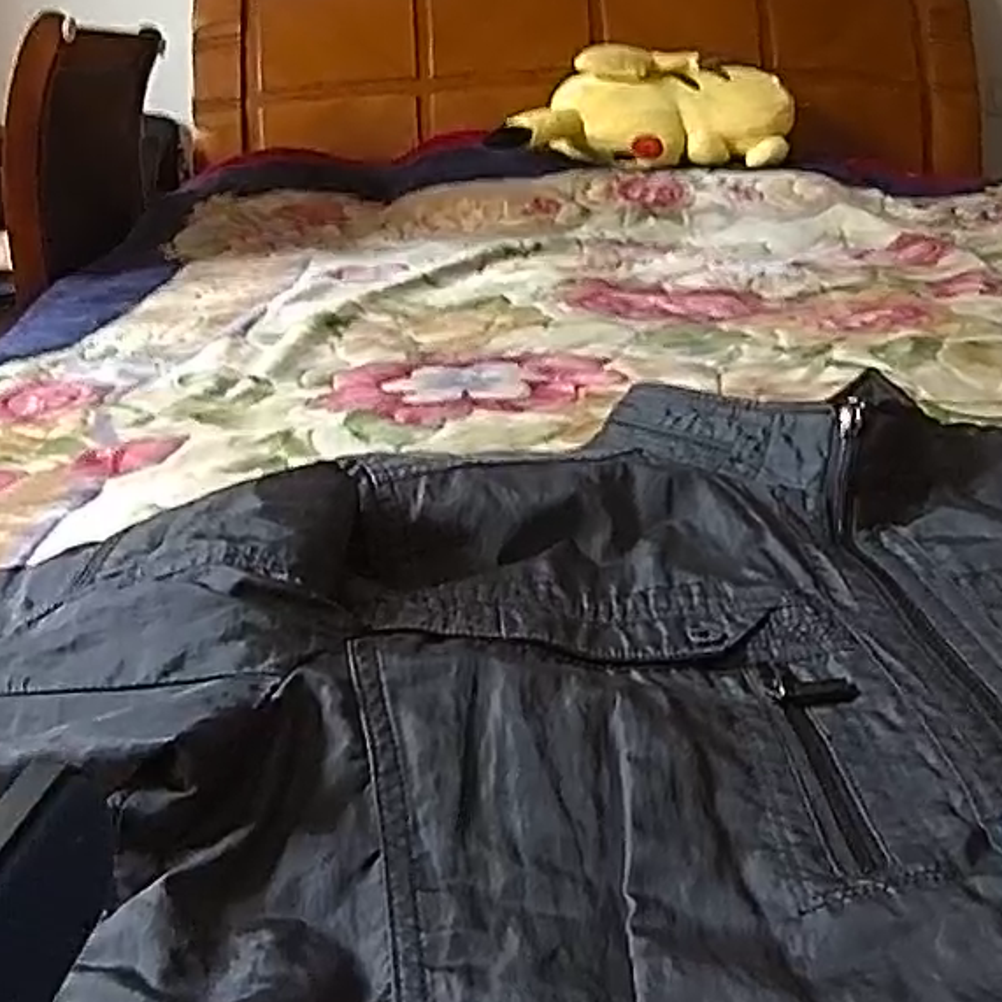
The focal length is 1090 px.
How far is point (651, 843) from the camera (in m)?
0.269
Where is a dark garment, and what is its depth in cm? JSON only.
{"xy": [572, 892], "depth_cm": 25.6}
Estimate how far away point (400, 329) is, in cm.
91.4
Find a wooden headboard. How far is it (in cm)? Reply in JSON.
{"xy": [358, 44], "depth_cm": 179.4}
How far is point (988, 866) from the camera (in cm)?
25.3
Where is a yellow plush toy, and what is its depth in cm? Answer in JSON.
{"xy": [632, 107], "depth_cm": 166.2}
